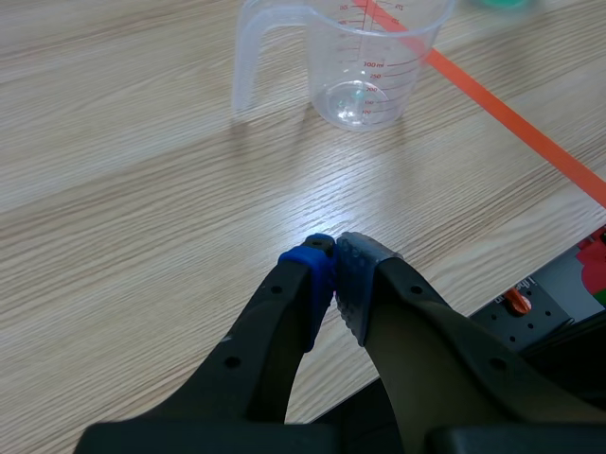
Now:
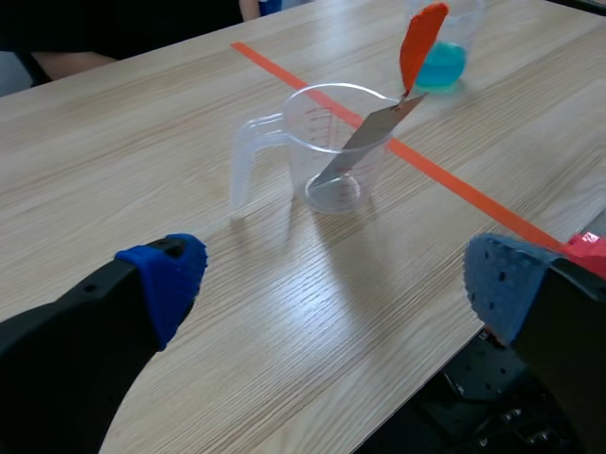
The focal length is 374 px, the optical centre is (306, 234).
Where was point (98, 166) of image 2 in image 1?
[86, 46]
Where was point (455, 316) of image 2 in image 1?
[485, 267]
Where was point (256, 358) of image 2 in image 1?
[237, 284]
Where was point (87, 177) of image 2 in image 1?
[71, 56]
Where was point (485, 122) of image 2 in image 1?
[555, 48]
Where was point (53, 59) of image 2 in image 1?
out of view
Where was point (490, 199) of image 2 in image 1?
[548, 138]
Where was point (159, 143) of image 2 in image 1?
[160, 27]
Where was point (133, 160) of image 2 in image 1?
[126, 43]
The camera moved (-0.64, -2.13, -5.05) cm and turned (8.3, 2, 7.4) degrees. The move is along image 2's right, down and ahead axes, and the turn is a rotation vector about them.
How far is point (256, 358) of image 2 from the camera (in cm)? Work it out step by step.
Same point in image 1: (237, 284)
Lens distortion: small
With the camera's turn undone = (237, 284) rotated by (-8.3, -2, -7.4) degrees = (232, 351)
Parallax in x = 232 − 256 = -24 px
Pixels from centre = 232 − 306 = -74 px
Depth = (focal length × move right − pixels from centre × move ahead) ÷ parallax = (374 × (-0.64) − (-74) × (-5.05)) ÷ (-24) = (-239.36 − 373.7) ÷ (-24) = -613.06 ÷ (-24) = 25.5 cm
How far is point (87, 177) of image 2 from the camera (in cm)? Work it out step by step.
Same point in image 1: (71, 56)
Lens distortion: small
With the camera's turn undone = (71, 56) rotated by (-8.3, -2, -7.4) degrees = (48, 146)
Parallax in x = 48 − 87 = -39 px
Pixels from centre = 48 − 306 = -258 px
Depth = (focal length × move right − pixels from centre × move ahead) ÷ parallax = (374 × (-0.64) − (-258) × (-5.05)) ÷ (-39) = (-239.36 − 1302.9) ÷ (-39) = -1542.26 ÷ (-39) = 39.5 cm
